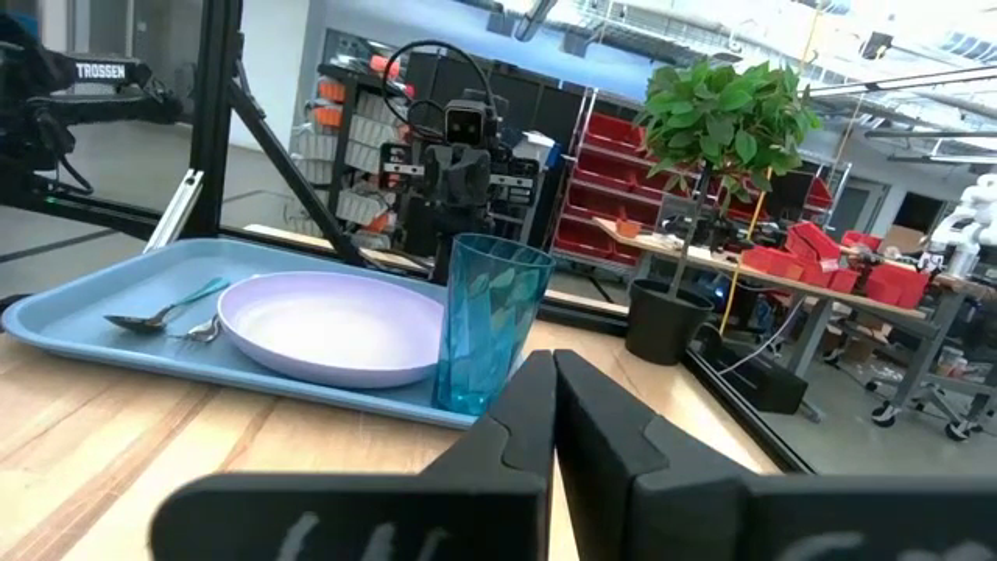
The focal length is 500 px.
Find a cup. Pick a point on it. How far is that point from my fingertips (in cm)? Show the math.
Where the fingertips would meet: pixel (549, 368), depth ≈ 10.9 cm
Cup: pixel (500, 270), depth ≈ 39.0 cm
Ahead = object depth - fingertip depth = 39.0 - 10.9 = 28.1 cm
Right of the fingertips ≈ -1.0 cm
Down from the fingertips ≈ -2.8 cm
Straight-line distance = sqrt(ahead^2 + right^2 + down^2) = sqrt(28.1^2 + (-1.0)^2 + (-2.8)^2) = 28.3 cm
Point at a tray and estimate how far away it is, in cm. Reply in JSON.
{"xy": [53, 320], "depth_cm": 42.7}
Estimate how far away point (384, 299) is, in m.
0.614
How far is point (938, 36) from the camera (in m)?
3.412
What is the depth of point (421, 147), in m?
0.572
